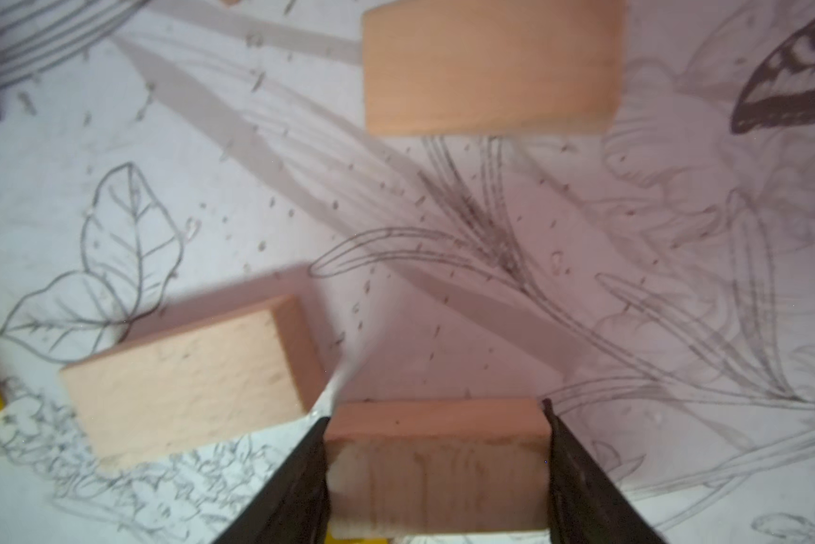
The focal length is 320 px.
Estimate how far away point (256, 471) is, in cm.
10.0
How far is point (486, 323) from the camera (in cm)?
9.4
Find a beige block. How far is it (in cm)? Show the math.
Position in the image: (434, 466)
Edge pixels: (327, 471), (547, 465)
Apparent span = √((547 - 327)² + (471 - 465)²) = 220 px
Real span ≈ 5.7 cm
Depth = focal length · real span / apparent span = 320 · 5.7 / 220 = 8.3 cm
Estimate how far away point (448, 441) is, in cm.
8.2
